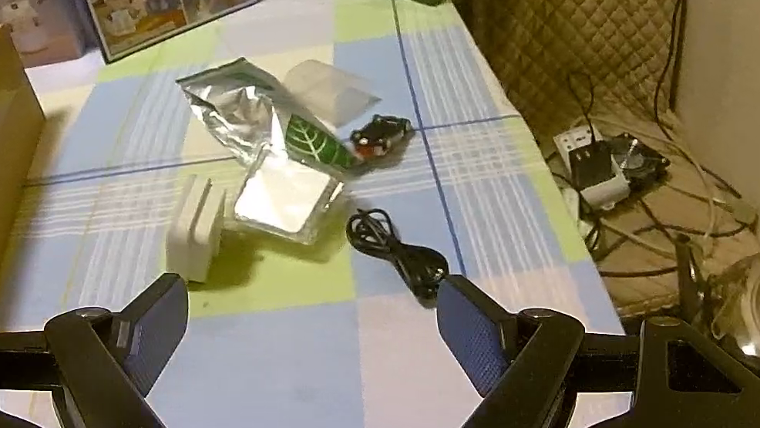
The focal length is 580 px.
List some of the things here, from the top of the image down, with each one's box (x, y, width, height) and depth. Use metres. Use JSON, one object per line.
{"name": "toy car", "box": [349, 115, 66, 46], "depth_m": 0.478}
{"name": "white power strip", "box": [554, 125, 76, 86], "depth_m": 0.755}
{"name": "clear plastic package", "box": [232, 150, 113, 95], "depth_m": 0.417}
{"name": "white plastic adapter", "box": [166, 175, 60, 107], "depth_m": 0.376}
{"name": "coiled black cable", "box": [346, 209, 103, 94], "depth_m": 0.407}

